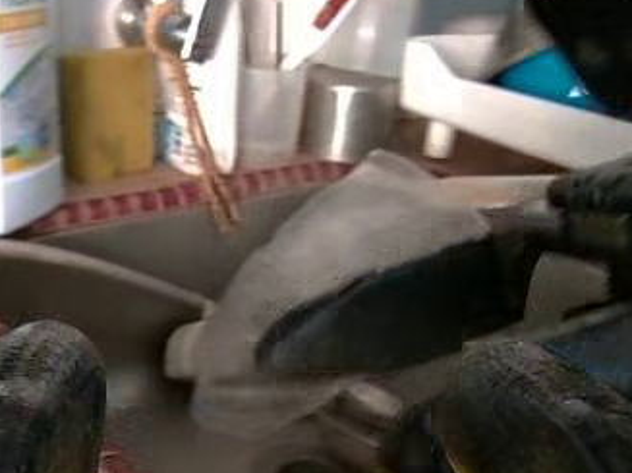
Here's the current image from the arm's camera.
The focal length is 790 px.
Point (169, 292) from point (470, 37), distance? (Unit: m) About 0.370 m.
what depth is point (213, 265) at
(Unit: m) About 0.604 m.
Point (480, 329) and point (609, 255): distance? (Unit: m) About 0.040 m.
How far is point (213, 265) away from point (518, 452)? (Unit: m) About 0.526 m.
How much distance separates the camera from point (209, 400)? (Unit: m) About 0.514 m.
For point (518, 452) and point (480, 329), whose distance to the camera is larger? Point (480, 329).
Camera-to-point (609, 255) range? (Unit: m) About 0.176 m.
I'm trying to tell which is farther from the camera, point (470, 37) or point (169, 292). Point (470, 37).
